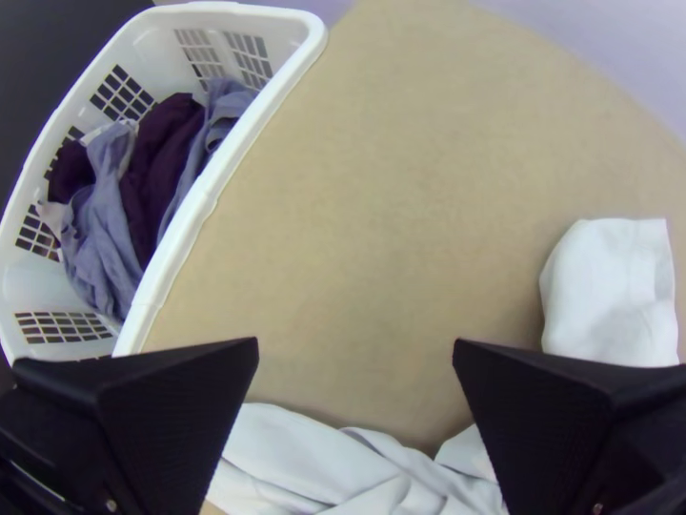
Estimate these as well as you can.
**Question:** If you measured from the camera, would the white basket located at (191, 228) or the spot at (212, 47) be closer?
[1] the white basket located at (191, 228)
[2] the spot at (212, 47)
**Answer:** 1

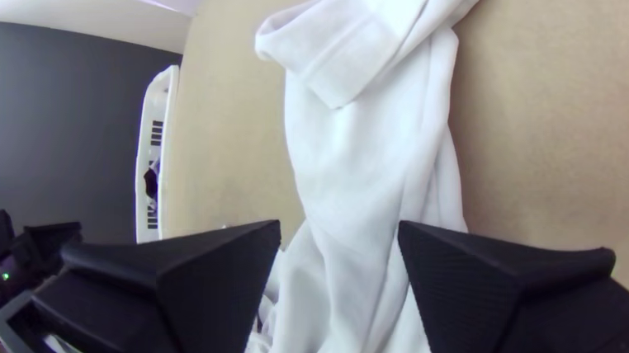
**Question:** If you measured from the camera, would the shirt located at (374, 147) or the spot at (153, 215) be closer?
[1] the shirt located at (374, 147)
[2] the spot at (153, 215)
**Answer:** 1

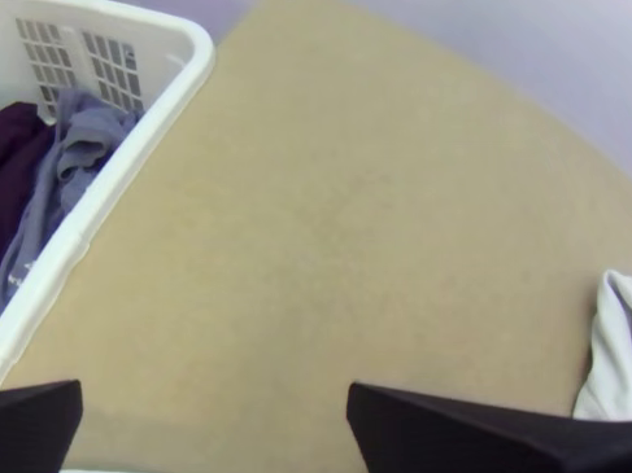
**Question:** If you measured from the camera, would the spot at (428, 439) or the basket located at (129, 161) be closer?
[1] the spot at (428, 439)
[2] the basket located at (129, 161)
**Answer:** 1

